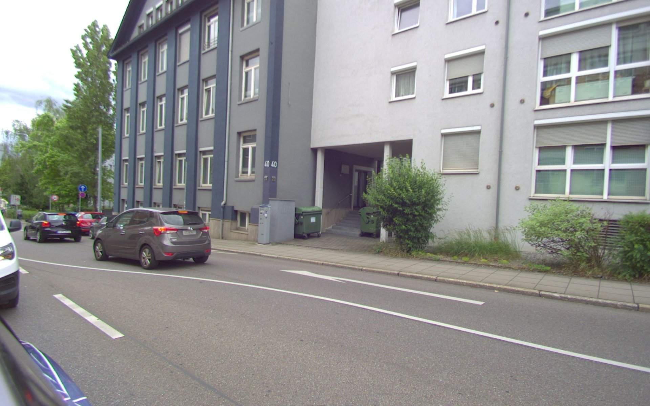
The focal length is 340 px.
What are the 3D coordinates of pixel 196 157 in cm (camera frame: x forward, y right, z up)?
(1937, -708, 250)

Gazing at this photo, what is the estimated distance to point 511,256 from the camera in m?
9.62

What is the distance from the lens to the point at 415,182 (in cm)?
1070

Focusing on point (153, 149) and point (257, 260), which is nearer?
point (257, 260)

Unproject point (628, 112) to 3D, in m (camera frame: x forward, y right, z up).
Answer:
(9.20, 8.41, 2.38)

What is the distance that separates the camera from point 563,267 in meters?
8.30

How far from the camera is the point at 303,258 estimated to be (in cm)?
1085

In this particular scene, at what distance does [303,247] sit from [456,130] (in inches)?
282

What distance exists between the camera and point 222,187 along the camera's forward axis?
17.4 meters

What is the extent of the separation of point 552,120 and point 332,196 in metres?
10.6

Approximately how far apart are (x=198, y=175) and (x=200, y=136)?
2.16 meters

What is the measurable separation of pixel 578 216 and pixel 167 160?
21137 millimetres

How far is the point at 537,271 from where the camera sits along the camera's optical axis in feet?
27.1

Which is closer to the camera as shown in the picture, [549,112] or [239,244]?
[549,112]

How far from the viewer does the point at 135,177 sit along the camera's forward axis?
25.3m

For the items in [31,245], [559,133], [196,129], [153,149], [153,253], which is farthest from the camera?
[153,149]

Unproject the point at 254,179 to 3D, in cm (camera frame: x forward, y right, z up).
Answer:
(1584, -305, 101)

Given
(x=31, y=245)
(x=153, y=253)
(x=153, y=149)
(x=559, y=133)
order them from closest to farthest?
1. (x=153, y=253)
2. (x=559, y=133)
3. (x=31, y=245)
4. (x=153, y=149)

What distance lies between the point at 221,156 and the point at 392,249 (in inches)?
413

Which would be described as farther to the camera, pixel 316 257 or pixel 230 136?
pixel 230 136

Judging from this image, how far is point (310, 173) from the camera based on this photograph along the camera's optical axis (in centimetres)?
1717

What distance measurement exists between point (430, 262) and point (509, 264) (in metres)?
2.00

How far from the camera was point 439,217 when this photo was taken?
10684 millimetres
